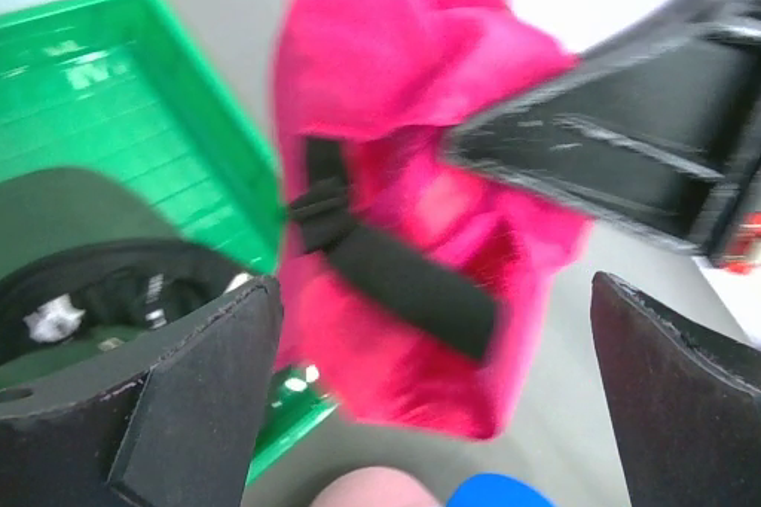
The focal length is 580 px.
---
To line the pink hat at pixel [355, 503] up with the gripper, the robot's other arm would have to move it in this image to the right.
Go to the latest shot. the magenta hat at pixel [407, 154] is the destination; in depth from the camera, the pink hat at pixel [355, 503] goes closer
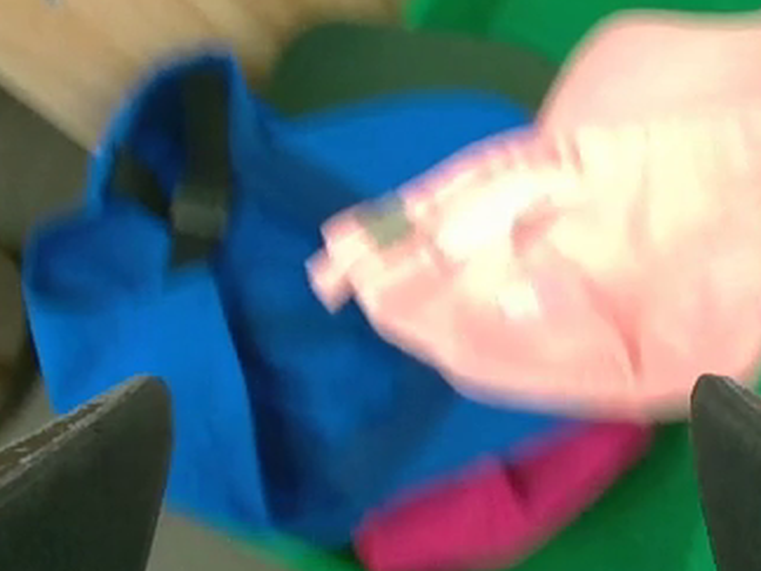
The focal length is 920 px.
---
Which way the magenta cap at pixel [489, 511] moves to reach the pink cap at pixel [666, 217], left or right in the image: right.
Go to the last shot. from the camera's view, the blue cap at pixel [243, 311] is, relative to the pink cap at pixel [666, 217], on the left.
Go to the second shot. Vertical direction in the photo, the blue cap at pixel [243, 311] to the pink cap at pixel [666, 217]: up.
